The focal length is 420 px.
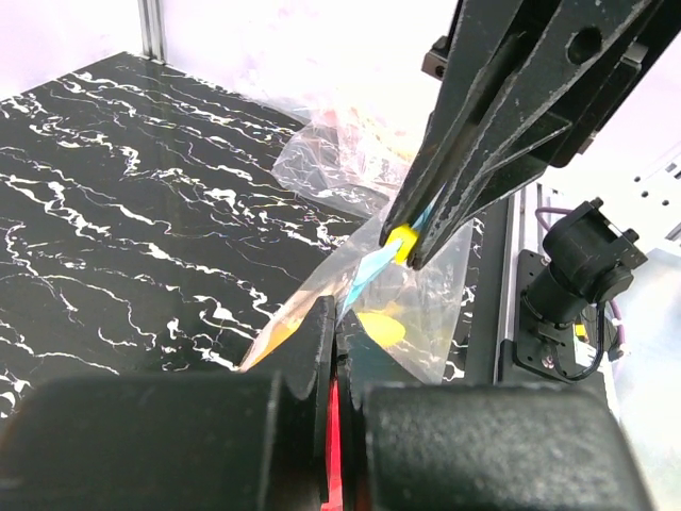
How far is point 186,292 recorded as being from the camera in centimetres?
43.0

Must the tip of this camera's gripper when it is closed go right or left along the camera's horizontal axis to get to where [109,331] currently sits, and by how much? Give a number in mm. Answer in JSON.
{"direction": "left", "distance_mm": 215}

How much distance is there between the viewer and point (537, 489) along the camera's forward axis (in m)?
0.029

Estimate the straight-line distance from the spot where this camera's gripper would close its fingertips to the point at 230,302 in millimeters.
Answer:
306

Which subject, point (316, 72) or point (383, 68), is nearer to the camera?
point (383, 68)

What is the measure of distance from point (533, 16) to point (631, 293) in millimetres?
595

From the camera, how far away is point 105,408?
0.107 feet

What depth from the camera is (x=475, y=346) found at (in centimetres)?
47.0

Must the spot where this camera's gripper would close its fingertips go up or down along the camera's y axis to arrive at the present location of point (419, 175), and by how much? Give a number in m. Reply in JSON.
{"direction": "up", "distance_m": 0.047}

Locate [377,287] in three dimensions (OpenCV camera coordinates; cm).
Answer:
(4.1, 3.3, 48.2)

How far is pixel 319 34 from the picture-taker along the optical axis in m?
0.644

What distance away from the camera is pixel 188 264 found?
0.454m

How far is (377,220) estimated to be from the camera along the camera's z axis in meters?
0.568

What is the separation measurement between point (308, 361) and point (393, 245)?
0.061 m

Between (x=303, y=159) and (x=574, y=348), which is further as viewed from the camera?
(x=303, y=159)

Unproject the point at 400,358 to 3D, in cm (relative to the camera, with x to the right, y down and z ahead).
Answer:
(6.0, 10.1, 42.4)

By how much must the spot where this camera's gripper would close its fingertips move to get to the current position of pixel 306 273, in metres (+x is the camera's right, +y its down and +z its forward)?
(-0.039, -0.003, 0.333)

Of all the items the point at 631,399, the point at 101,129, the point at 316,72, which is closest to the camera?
the point at 631,399

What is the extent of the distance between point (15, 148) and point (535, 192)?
77.9 centimetres

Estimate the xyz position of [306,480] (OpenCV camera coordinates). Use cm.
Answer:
(-0.5, 3.3, 6.2)

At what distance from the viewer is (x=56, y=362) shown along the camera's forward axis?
35.3cm

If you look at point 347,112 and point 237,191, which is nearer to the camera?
point 237,191

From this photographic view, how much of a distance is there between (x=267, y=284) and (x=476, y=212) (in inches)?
12.94

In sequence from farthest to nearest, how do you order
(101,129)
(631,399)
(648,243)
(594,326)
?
(101,129)
(594,326)
(631,399)
(648,243)

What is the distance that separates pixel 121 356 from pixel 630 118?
766mm

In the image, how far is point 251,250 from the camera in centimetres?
48.9

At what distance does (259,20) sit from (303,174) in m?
0.294
